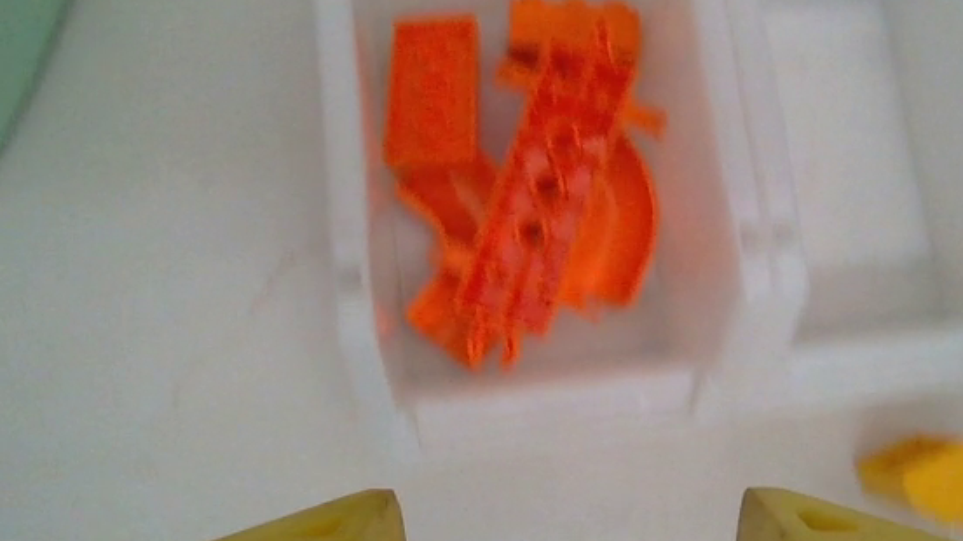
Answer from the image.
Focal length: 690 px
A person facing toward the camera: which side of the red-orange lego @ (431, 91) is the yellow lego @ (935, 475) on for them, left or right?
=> Left
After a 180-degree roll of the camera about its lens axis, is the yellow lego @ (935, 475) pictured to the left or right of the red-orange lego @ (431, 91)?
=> Left
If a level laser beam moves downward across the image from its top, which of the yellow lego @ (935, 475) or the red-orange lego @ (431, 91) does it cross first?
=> The red-orange lego
